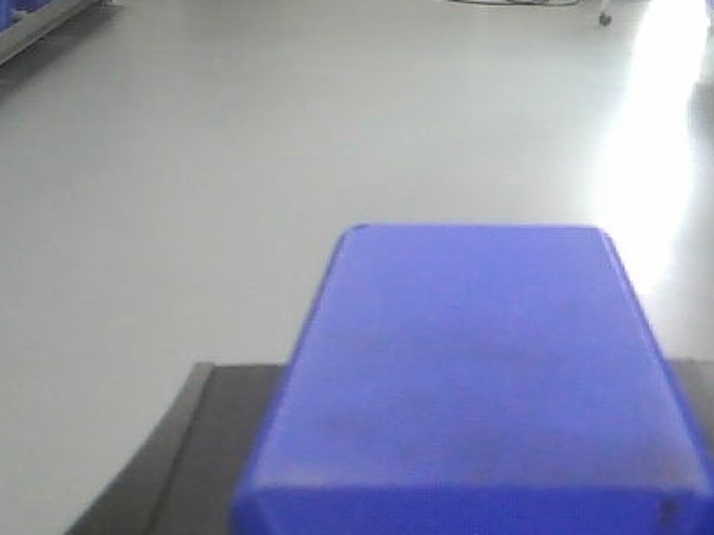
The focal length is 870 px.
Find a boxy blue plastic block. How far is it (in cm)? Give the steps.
Location: (479, 458)
Edge pixels: (262, 429), (697, 429)
Size in pixels = 697 − 262 = 435 px
True size ≈ 3.8 cm
Depth = focal length × true size ÷ size in pixels = 870 × 3.8 ÷ 435 = 7.6 cm
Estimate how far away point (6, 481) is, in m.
1.397
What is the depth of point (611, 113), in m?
3.064
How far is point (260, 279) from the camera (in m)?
1.963
